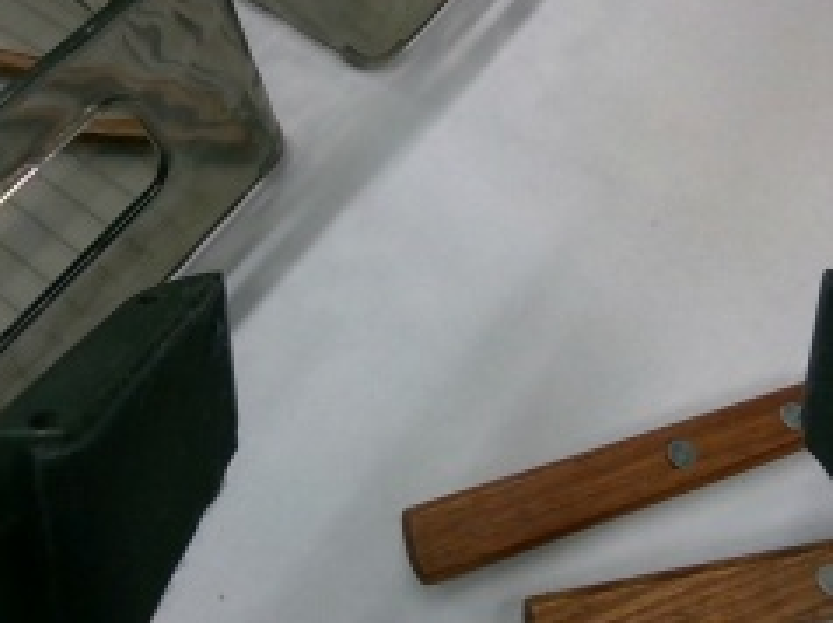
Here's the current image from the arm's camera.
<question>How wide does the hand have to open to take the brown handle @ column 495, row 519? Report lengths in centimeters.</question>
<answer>1.4 cm</answer>
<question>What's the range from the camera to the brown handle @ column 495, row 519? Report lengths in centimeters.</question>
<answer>15.9 cm</answer>
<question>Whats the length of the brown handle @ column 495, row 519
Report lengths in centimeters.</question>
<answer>8.5 cm</answer>
